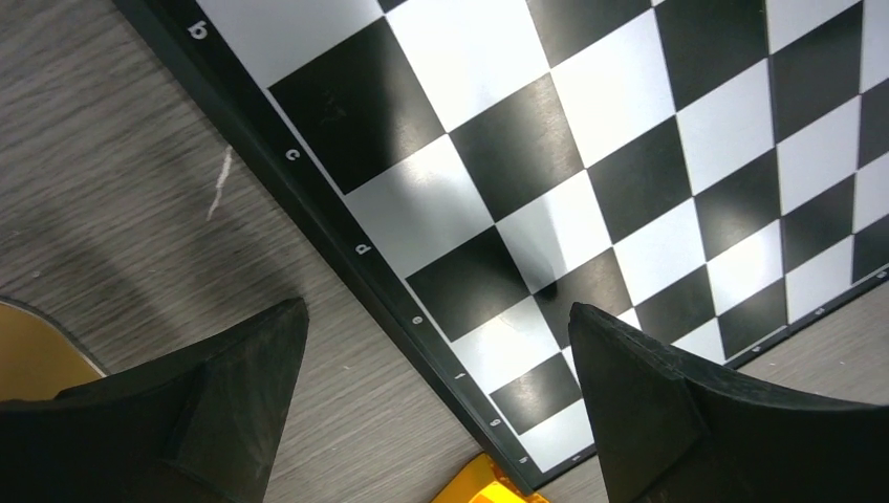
If the robot picked up the board located at (x=532, y=156) and carried it to the yellow block located at (x=489, y=481), would that object end up farther from the camera or closer to it than where it started? -> farther
is the claw on the right of the board located at (x=532, y=156)? (Y/N) -> N
What direction should the gripper shift laterally to get farther from the yellow block located at (x=489, y=481)? -> left
